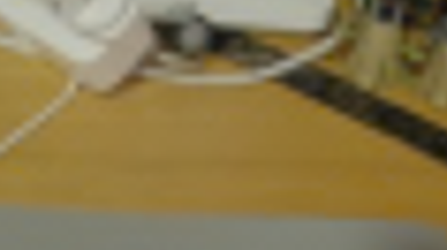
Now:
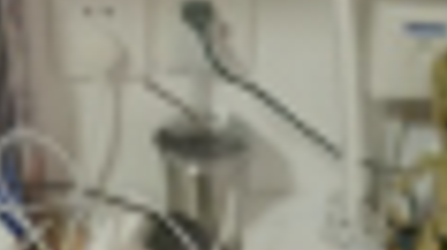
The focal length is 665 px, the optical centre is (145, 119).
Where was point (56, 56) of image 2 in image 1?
out of view
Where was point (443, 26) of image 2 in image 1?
out of view
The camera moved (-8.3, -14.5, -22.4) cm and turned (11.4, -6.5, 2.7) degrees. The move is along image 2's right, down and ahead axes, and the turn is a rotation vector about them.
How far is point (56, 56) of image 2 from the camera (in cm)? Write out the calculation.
In image 1: out of view, so can't triangulate
Estimated depth ≈ 62.5 cm
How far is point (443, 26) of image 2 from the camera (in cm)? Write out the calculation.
In image 1: out of view, so can't triangulate
Estimated depth ≈ 53.4 cm
